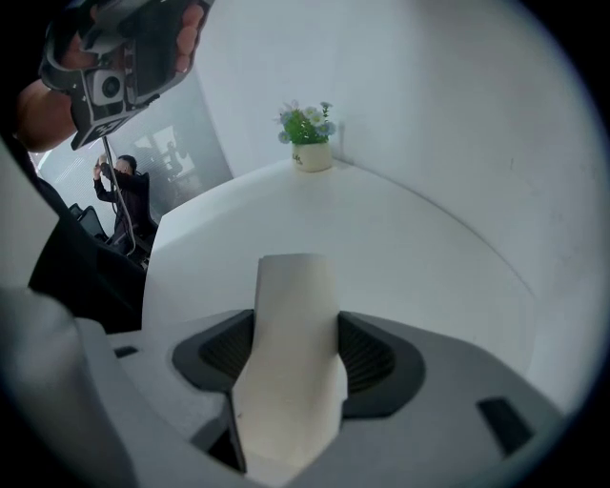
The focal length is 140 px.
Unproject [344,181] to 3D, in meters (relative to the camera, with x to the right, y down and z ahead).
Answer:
(0.101, -0.154, 0.337)

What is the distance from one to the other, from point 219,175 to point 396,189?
1.702 metres

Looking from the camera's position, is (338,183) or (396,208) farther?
(338,183)

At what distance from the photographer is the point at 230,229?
27.7cm

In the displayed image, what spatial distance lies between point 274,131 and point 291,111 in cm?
42.2

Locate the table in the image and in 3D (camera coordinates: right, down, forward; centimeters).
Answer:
(409, 249), at (15.9, 0.9, 18.9)

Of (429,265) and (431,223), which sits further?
(431,223)

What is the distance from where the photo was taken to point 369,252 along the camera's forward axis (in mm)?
199

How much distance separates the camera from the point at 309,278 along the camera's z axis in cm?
9.0

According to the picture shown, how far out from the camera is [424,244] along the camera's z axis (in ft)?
0.621

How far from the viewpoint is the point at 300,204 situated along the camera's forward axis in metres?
0.296

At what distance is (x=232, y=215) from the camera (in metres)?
0.306

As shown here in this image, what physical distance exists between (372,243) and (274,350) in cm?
19.2

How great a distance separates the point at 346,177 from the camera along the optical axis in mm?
349

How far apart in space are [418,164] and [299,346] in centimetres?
37.2

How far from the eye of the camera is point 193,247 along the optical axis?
25.8 cm

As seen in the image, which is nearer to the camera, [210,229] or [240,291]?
[240,291]

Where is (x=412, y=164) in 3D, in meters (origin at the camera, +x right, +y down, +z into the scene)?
(0.237, -0.172, 0.249)
